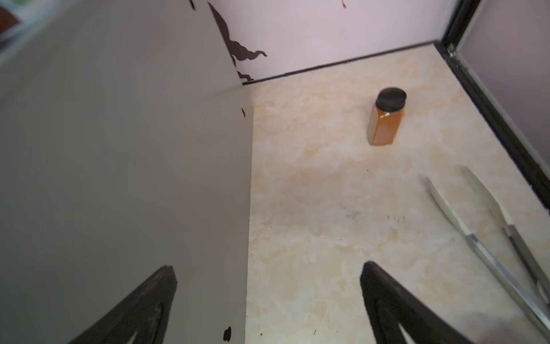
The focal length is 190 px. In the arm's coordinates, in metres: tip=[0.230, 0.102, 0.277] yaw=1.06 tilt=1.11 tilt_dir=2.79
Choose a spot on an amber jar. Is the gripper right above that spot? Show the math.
Amber jar: pixel (388, 111)
Spot straight below the gripper: (314, 297)
Error right in the picture ~ 0.165 m
Error up in the picture ~ 0.236 m
Picture right, in the arm's axes = (cos(yaw), sin(yaw)) = (cos(1.06), sin(1.06)) = (0.489, 0.872)
Picture up, in the arm's axes = (-sin(yaw), cos(yaw)) = (-0.872, 0.489)
Move = error right * picture right + error up * picture up = 0.165 * (0.489, 0.872) + 0.236 * (-0.872, 0.489) = (-0.125, 0.259) m
New position = tip + move = (0.230, 0.102) + (-0.125, 0.259) = (0.105, 0.361) m
Distance to move = sqrt((-0.125)**2 + 0.259**2) = 0.288 m
Lined up (within 0.02 m)? 0.288 >= 0.02, so no
